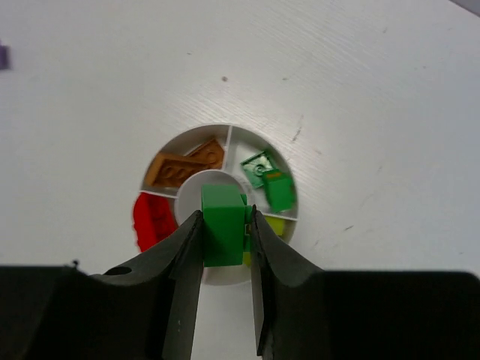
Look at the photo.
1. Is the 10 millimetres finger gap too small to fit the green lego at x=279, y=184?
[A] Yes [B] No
A
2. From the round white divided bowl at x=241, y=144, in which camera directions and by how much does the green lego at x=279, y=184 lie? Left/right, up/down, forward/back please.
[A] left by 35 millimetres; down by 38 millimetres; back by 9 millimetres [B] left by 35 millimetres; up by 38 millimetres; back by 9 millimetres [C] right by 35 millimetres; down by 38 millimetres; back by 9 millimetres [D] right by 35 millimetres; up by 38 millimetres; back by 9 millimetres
C
